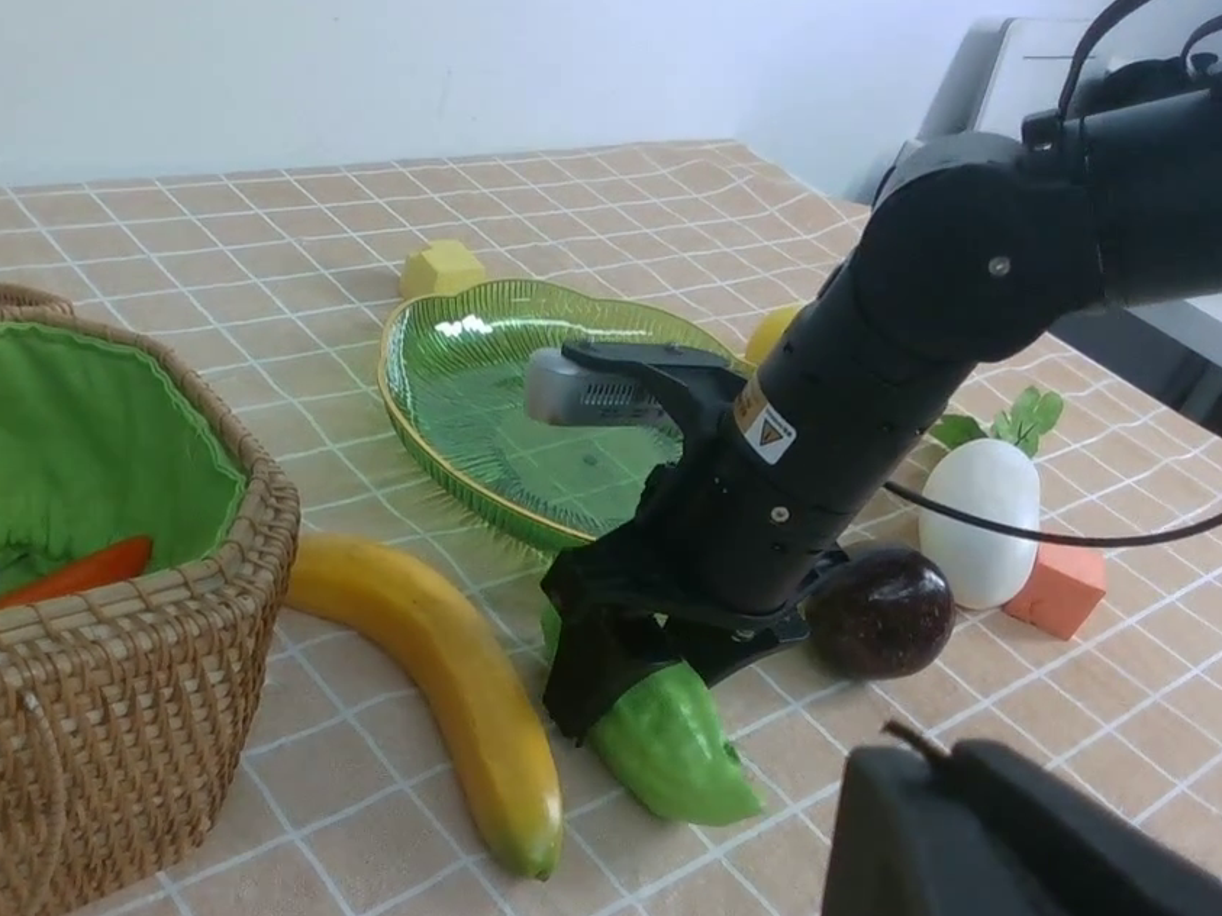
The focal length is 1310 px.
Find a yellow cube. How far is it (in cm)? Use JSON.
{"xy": [445, 270], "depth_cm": 78.5}
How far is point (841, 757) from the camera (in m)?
0.578
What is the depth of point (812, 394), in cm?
41.2
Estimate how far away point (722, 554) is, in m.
0.449
